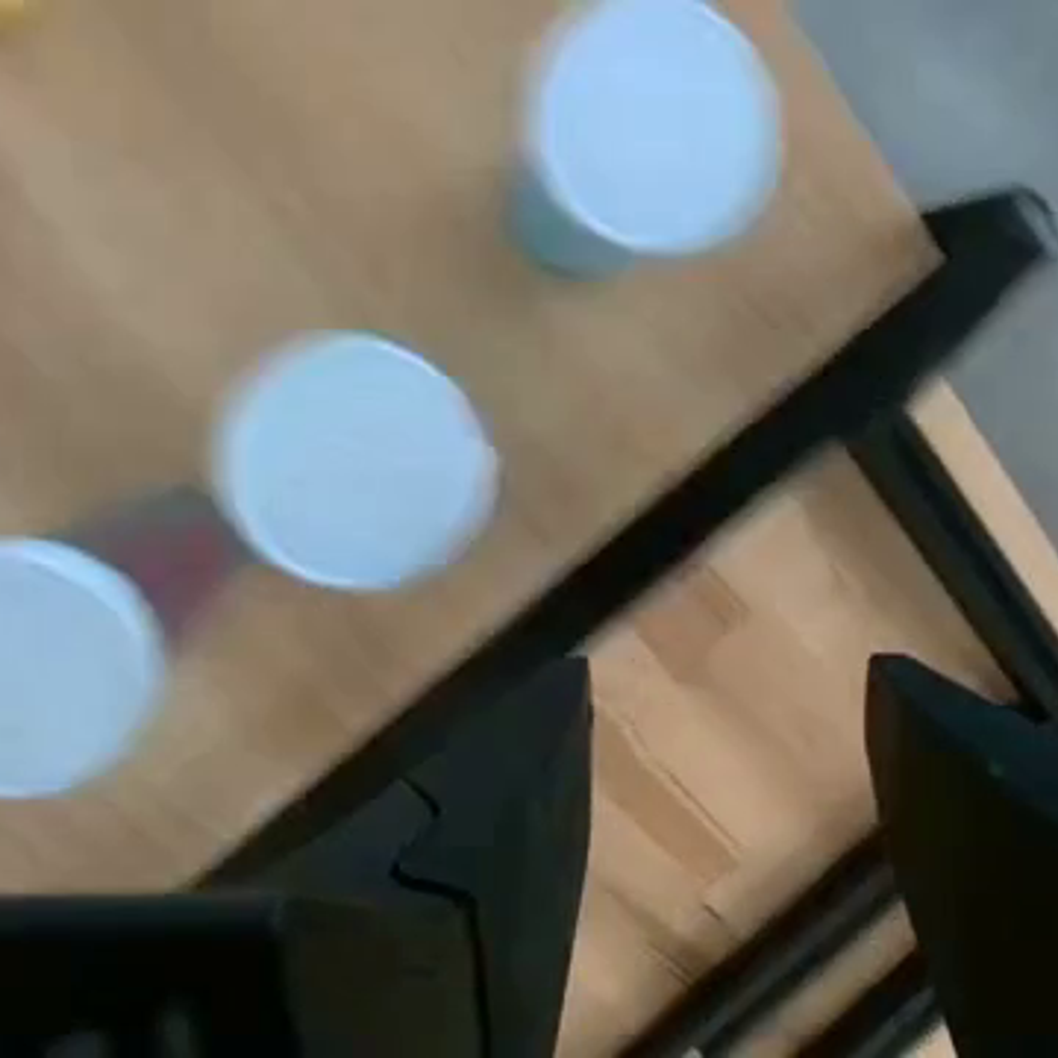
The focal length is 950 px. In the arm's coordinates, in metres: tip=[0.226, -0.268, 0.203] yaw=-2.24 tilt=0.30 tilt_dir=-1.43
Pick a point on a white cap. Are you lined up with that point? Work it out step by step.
White cap: pixel (4, 662)
Where the gripper would land: (637, 583)
Error right in the image ≈ -0.077 m
Error up in the image ≈ 0.007 m (measured parallel to the ground, though from here the point appears below the landing spot)
Image right, in the arm's axes = (cos(yaw), sin(yaw)) = (cos(-2.24), sin(-2.24)) = (-0.620, -0.784)
Image up, in the arm's axes = (-sin(yaw), cos(yaw)) = (0.784, -0.620)
Move = error right × image right + error up × image up = -0.077 × (-0.620, -0.784) + 0.007 × (0.784, -0.620) = (0.053, 0.056) m
New position = tip + move = (0.226, -0.268) + (0.053, 0.056) = (0.279, -0.212) m
Length of the move = √(0.053² + 0.056²) = 0.077 m
Lined up (within 0.02 m)? 0.077 ≥ 0.02, so no
